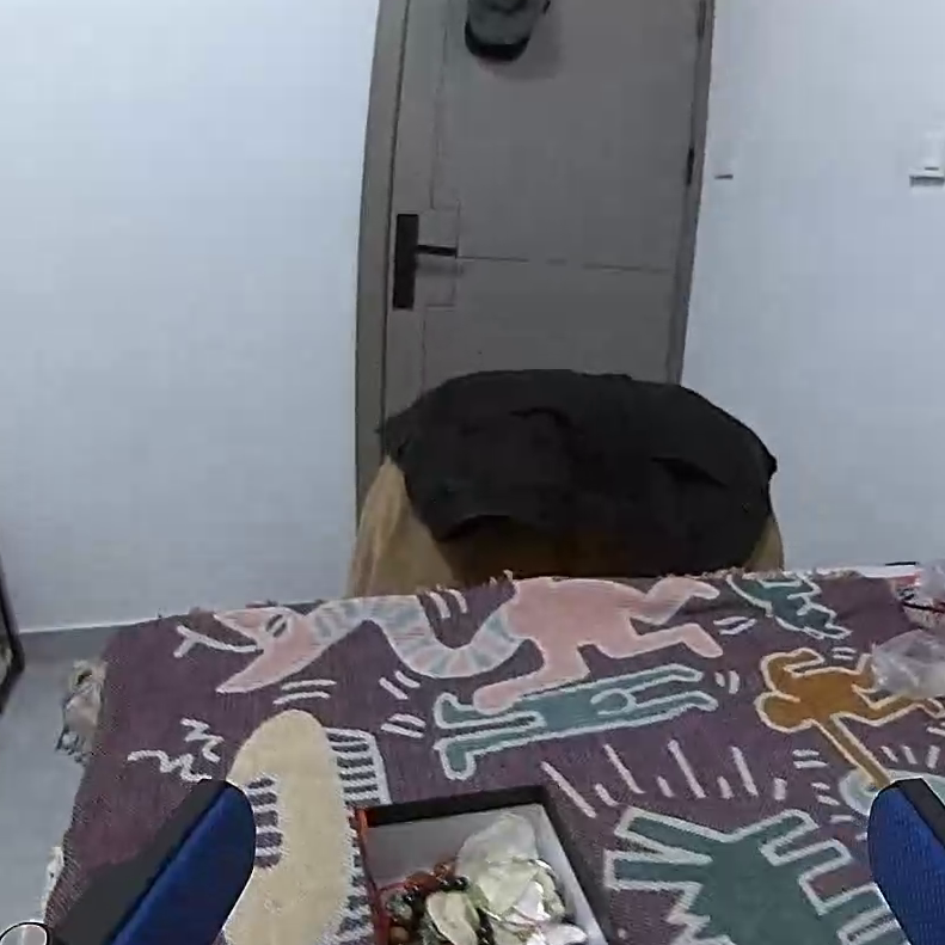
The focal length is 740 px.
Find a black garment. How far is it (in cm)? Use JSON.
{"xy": [583, 467], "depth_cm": 87.2}
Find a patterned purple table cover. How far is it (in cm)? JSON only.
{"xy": [672, 694], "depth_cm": 57.4}
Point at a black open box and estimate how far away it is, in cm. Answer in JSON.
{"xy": [490, 918], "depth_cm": 32.7}
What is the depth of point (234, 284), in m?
1.514
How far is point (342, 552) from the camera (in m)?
1.899
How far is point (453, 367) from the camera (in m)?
1.790
